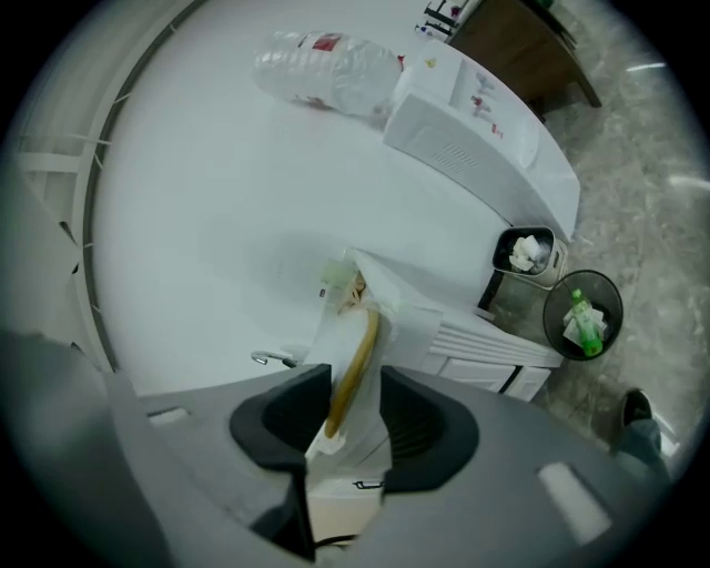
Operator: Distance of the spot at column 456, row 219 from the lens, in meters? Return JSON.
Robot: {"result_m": 0.586}
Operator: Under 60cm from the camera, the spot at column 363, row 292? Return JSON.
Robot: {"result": true}
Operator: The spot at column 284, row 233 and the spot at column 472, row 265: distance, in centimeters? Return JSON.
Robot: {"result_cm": 76.9}
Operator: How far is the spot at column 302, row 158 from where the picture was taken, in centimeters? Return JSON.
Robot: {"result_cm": 47.8}
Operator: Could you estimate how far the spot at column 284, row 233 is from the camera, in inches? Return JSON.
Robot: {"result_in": 21.6}
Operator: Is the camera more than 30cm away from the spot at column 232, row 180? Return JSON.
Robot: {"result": true}
